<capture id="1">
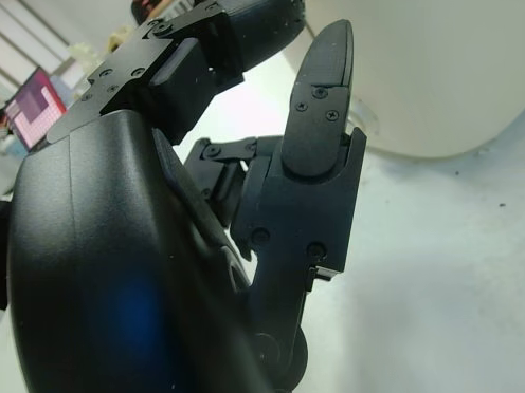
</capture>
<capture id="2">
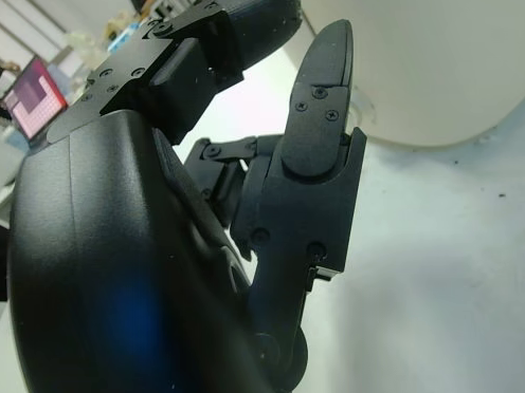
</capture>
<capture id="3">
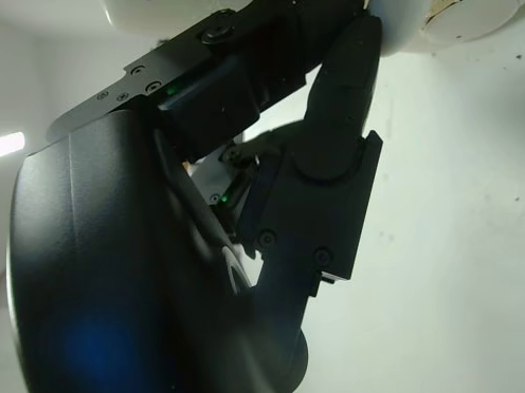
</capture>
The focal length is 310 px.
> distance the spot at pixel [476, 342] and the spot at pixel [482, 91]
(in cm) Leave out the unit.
13.9
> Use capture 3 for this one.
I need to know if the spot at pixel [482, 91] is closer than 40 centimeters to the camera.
Yes.
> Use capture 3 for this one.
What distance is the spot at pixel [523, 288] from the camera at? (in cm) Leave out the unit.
15.8
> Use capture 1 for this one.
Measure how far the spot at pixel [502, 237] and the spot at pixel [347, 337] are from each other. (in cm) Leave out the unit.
4.9
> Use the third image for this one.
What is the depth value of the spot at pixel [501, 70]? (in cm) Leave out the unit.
16.6
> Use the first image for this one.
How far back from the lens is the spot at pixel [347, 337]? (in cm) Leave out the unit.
9.1
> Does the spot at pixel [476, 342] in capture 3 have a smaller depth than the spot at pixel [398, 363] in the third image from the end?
No.
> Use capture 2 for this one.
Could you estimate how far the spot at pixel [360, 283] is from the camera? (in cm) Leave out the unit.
9.4
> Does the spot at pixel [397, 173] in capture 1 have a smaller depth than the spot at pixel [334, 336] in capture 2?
No.
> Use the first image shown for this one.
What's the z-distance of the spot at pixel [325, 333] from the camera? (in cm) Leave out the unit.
9.5
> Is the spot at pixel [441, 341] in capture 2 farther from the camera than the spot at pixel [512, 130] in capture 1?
No.
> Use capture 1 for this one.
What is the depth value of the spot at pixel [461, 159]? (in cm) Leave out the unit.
10.4
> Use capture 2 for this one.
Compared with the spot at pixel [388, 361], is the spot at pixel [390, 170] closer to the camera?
No.
